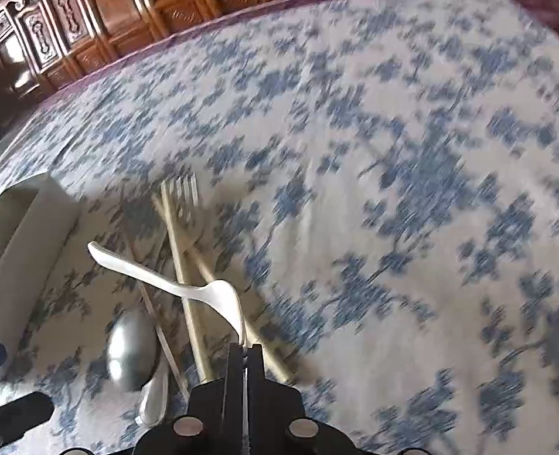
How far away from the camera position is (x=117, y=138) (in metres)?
0.420

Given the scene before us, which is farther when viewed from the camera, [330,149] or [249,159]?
[249,159]

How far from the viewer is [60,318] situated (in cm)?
24.5

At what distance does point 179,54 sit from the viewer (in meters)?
0.567

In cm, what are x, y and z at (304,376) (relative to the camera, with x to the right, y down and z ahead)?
(1.3, 7.2, 16.5)

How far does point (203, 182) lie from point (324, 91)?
0.475 ft

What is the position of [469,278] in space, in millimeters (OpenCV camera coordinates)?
(100, 24, 170)

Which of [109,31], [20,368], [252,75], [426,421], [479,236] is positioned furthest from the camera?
[109,31]

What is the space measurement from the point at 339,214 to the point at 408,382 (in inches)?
4.36

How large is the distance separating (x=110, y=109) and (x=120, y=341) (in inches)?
17.49

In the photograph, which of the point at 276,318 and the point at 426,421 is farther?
the point at 276,318

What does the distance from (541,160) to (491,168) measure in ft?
0.143

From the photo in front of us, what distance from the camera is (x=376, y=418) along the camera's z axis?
5.56 inches

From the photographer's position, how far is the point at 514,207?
0.186 metres

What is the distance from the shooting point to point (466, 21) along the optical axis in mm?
361

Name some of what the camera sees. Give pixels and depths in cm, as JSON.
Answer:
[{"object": "metal fork", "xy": [181, 190], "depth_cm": 29.4}]

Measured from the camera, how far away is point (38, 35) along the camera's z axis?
124.0cm

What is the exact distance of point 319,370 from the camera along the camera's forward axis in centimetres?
16.5
